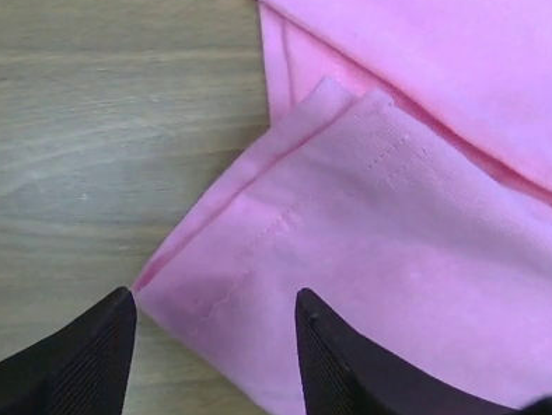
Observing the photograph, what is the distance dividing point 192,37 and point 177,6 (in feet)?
0.036

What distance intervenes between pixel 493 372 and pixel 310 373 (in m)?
0.092

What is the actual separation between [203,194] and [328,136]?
4.5 cm

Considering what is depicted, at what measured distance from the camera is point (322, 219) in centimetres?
18.7

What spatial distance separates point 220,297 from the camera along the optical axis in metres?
0.186

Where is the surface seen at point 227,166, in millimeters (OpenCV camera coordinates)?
(-16, -14, 183)

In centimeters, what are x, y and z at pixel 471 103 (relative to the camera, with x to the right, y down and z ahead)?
(6.3, -3.4, 18.5)

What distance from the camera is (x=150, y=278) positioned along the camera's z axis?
0.603 feet

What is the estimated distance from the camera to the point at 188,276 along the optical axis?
0.185 metres

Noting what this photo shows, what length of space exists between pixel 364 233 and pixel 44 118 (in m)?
0.114

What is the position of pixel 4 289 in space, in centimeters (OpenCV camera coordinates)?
(-9.3, 2.8, 18.0)

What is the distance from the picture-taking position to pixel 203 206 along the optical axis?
0.602 feet

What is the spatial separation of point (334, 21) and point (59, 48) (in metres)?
0.090

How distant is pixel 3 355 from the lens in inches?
7.15

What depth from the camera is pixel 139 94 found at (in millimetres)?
179

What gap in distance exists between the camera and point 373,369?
89mm

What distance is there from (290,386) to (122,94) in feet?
0.376

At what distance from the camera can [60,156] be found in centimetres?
17.8
